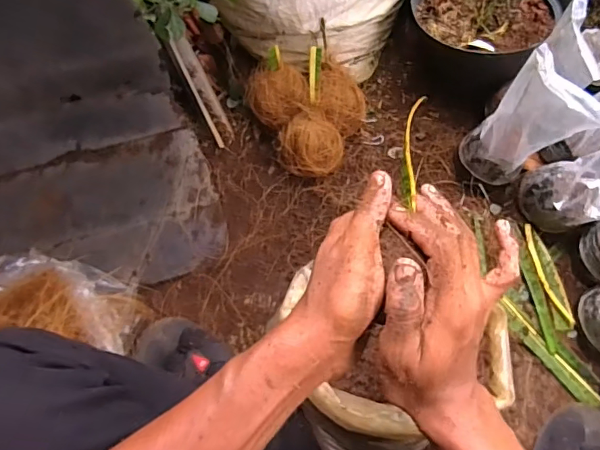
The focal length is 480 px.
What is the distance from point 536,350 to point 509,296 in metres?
0.08

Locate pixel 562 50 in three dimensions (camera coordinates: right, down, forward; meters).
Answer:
(0.339, -0.224, 0.559)

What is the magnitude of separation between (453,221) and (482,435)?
0.13 metres

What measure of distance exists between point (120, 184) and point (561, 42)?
2.158 feet

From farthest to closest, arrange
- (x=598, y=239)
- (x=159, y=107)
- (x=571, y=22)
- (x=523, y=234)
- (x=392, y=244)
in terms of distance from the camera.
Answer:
(x=159, y=107), (x=523, y=234), (x=598, y=239), (x=571, y=22), (x=392, y=244)

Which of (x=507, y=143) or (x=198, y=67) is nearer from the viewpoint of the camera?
(x=507, y=143)

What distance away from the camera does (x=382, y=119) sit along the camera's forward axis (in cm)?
79.2

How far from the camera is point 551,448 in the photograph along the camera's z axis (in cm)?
58.7

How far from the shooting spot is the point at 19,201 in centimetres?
76.4

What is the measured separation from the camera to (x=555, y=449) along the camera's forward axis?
0.58 meters

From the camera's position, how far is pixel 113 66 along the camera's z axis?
2.250 ft

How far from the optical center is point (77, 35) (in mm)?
616

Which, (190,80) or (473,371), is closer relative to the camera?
(473,371)

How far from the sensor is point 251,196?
0.77 meters

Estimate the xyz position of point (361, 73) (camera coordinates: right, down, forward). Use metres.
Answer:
(0.105, -0.257, 0.782)

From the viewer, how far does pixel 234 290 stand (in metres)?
0.74

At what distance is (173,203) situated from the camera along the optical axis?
758 millimetres

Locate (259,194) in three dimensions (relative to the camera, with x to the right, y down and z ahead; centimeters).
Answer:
(-5.9, -5.2, 77.0)

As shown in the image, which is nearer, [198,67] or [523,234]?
[523,234]

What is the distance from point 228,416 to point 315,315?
72 millimetres

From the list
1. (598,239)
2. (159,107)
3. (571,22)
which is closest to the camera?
(571,22)

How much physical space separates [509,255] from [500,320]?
1.018 ft

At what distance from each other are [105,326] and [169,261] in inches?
7.90
